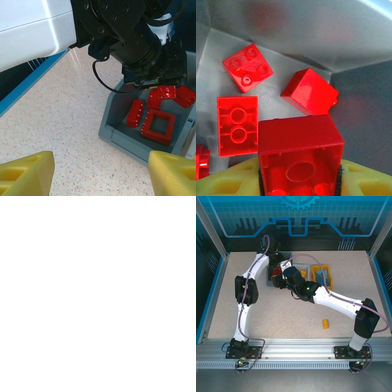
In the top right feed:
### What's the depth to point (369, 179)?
Depth: 6.7 cm.

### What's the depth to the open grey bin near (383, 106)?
Depth: 12.9 cm.

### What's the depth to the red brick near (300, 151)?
Depth: 6.9 cm.

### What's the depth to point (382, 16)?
Depth: 9.1 cm.

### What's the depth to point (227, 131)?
Depth: 14.9 cm.

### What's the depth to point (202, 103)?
Depth: 16.1 cm.

